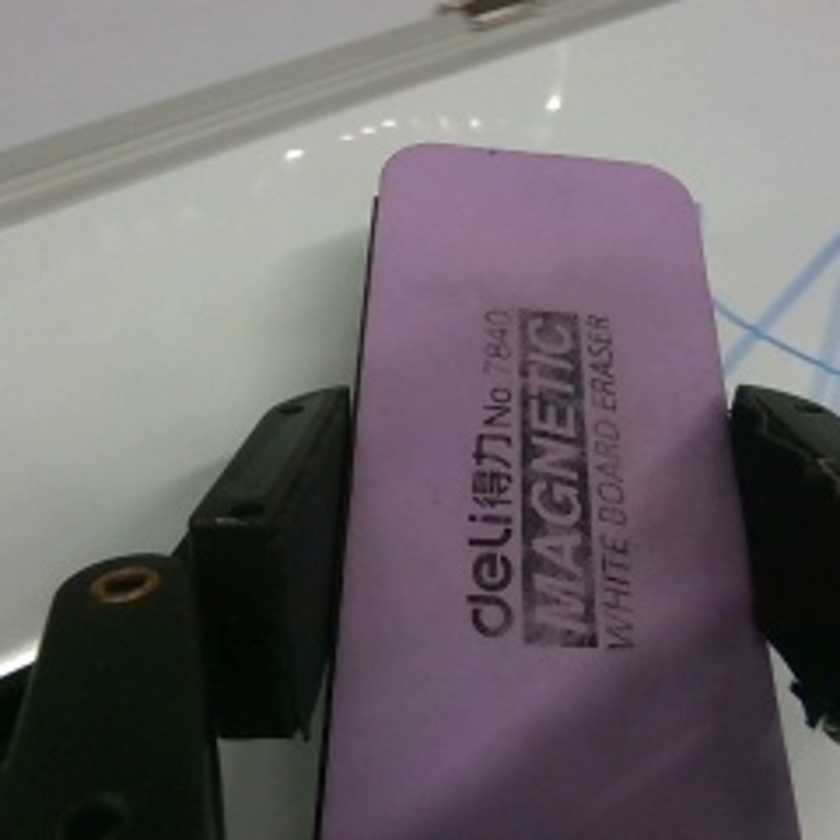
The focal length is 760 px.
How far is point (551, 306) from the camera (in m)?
0.098
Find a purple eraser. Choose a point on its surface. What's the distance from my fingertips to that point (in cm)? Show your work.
Where the fingertips would meet: at (533, 471), depth ≈ 11.4 cm
Purple eraser: at (554, 708), depth ≈ 7.6 cm
Ahead = object depth − fingertip depth = 7.6 − 11.4 = -3.8 cm
Right of the fingertips ≈ -0.1 cm
Down from the fingertips ≈ 2.1 cm
Distance = √(ahead² + right² + down²) = √((-3.8)² + (-0.1)² + 2.1²) = 4.3 cm
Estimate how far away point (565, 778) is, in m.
0.073
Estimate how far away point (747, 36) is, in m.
0.190
